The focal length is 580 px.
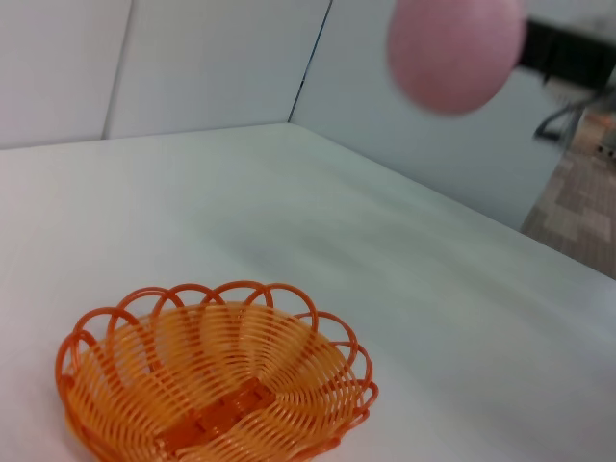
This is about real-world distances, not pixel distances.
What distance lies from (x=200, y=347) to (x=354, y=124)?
2.030 feet

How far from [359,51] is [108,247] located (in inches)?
22.24

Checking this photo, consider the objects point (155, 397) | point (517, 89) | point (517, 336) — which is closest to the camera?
point (155, 397)

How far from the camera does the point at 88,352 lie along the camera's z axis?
10.45 inches

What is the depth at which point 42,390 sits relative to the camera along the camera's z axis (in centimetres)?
27.9

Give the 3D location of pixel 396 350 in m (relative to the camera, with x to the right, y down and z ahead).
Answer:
(0.068, 0.084, 0.420)

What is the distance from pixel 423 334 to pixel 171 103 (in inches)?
14.59

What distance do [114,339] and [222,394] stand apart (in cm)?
6.5

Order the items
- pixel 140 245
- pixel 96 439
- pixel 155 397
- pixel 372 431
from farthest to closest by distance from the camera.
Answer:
pixel 140 245 > pixel 372 431 > pixel 155 397 > pixel 96 439

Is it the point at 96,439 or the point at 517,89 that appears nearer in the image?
the point at 96,439

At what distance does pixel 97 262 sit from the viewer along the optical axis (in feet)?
1.269

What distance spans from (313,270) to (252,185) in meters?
0.160

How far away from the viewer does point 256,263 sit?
0.462 metres

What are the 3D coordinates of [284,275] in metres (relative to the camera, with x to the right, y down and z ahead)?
(-0.014, 0.033, 0.459)

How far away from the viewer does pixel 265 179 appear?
0.642m

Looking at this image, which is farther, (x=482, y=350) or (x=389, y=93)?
(x=389, y=93)

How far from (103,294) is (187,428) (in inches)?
4.57

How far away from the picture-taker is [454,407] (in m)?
0.385

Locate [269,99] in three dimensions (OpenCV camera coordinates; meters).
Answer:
(-0.044, -0.188, 0.823)

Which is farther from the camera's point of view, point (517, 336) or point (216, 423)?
point (517, 336)

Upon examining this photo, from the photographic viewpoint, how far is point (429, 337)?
45.6cm

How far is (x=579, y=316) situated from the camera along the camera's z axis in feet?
2.001

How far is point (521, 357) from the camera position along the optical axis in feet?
1.580
